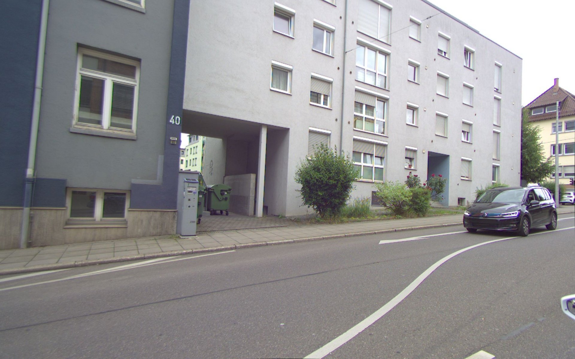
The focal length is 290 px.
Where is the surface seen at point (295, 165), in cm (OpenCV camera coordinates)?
(29, -76, 1462)

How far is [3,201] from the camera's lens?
720 cm

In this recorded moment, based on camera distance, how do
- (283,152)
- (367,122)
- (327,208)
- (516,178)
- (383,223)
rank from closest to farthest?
1. (383,223)
2. (327,208)
3. (283,152)
4. (367,122)
5. (516,178)

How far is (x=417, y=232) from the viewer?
1025 centimetres

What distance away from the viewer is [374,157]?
17.8 m

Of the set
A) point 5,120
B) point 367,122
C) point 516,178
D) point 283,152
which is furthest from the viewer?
point 516,178

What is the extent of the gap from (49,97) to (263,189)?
10.2 m

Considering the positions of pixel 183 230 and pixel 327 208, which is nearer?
pixel 183 230

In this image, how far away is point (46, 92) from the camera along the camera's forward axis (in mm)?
7716

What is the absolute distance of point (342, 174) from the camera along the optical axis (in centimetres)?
1234

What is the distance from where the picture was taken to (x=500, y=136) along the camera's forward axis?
25.2m

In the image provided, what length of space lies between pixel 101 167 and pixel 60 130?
1.31 m

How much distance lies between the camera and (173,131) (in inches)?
361

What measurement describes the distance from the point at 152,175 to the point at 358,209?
9.17 m

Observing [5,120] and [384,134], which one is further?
[384,134]

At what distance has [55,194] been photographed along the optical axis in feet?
25.3

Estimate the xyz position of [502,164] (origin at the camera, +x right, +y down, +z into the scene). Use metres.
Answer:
(18.31, -1.38, 25.32)

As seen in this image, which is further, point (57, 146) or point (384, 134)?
point (384, 134)

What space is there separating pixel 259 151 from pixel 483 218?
30.4 feet

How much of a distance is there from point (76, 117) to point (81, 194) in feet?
7.22

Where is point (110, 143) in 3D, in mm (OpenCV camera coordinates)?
(-5137, -1051, 8443)

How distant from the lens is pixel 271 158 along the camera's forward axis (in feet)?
51.6

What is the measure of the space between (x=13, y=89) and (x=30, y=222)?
10.5 feet
